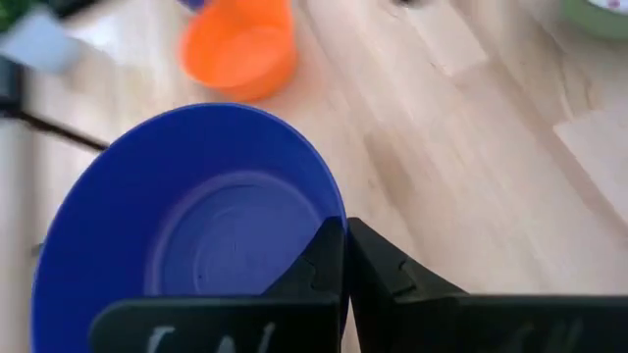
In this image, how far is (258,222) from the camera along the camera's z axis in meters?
0.149

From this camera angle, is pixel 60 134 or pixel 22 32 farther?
pixel 22 32

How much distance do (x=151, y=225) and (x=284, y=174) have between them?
67 millimetres

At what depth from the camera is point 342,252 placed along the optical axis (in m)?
0.079

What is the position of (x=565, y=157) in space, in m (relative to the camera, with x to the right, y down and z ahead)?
(0.194, -0.018, 0.245)

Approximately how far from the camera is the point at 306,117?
312mm

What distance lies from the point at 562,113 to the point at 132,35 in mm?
492

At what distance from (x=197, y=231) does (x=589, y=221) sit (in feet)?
0.871

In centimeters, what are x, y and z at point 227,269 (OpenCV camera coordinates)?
(-4.1, 4.1, 14.6)

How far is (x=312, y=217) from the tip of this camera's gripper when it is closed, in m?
0.036

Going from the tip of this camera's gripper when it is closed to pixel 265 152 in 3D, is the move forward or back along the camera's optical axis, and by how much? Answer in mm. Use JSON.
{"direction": "forward", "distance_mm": 30}

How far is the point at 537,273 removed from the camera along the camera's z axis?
0.739 ft

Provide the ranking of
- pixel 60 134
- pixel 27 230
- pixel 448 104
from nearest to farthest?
1. pixel 60 134
2. pixel 448 104
3. pixel 27 230

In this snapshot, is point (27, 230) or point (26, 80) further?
point (26, 80)

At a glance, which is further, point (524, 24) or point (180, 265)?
point (524, 24)

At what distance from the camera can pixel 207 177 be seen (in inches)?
5.99

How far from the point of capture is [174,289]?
14.7 centimetres

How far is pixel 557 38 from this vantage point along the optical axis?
0.276 m

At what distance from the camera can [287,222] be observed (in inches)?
5.75

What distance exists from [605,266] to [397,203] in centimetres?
14.6

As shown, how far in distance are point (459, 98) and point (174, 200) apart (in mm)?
248

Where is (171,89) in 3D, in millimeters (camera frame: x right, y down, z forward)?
(-169, -106, 369)

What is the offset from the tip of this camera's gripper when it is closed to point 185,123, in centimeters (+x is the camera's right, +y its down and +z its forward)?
(-6.4, -4.3, 2.2)

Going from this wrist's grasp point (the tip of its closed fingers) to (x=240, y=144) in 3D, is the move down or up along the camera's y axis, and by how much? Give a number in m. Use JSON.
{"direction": "up", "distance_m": 0.035}

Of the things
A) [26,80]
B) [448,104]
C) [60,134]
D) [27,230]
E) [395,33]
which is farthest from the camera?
[26,80]

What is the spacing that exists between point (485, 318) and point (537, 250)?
0.244 m

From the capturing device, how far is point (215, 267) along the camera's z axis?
0.483 feet
